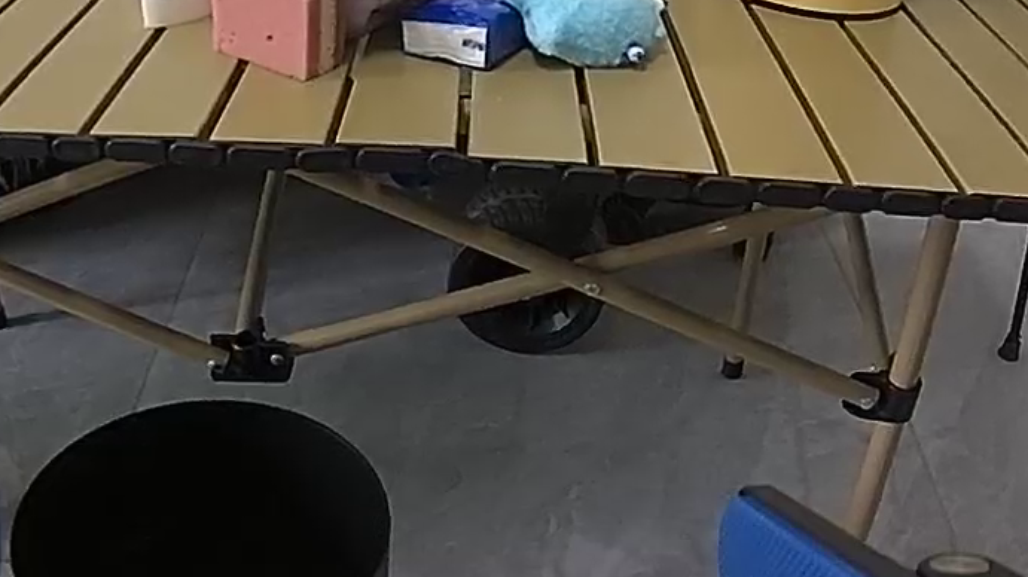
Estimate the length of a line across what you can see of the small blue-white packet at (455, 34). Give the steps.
Real size ≈ 6.4 cm
Edges: (408, 54), (516, 9)
Size in pixels = sqrt((516 - 408)^2 + (54 - 9)^2) = 117 px
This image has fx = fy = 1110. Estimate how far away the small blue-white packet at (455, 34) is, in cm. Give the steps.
Distance = focal length * real size / size in pixels = 1110 * 6.4 / 117 = 60.7 cm
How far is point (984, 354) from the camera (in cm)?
115.4
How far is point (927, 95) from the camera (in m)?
0.57
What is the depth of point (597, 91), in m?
0.57
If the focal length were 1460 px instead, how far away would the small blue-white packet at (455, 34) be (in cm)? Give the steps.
Distance = focal length * real size / size in pixels = 1460 * 6.4 / 117 = 79.9 cm
